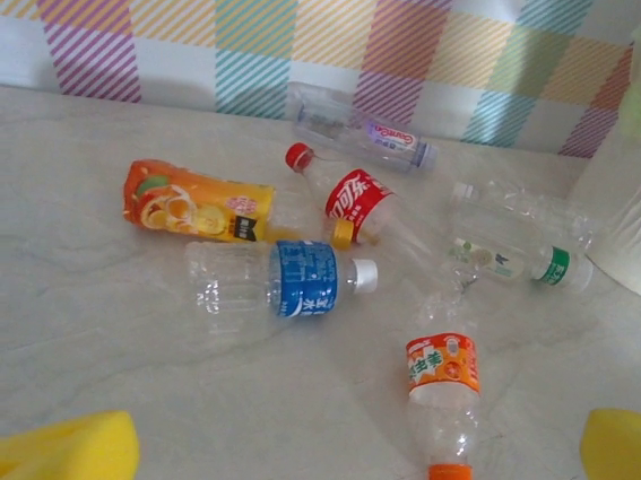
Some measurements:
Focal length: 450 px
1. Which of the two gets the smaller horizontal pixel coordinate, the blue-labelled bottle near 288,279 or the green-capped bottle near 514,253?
the blue-labelled bottle
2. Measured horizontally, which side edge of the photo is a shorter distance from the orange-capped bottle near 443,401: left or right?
right
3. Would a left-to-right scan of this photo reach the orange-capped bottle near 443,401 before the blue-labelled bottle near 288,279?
no
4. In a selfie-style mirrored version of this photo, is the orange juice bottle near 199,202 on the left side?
no
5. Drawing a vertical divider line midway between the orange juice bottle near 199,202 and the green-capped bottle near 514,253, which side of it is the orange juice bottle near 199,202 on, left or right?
left
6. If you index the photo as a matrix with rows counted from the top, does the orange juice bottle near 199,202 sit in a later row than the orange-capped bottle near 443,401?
no
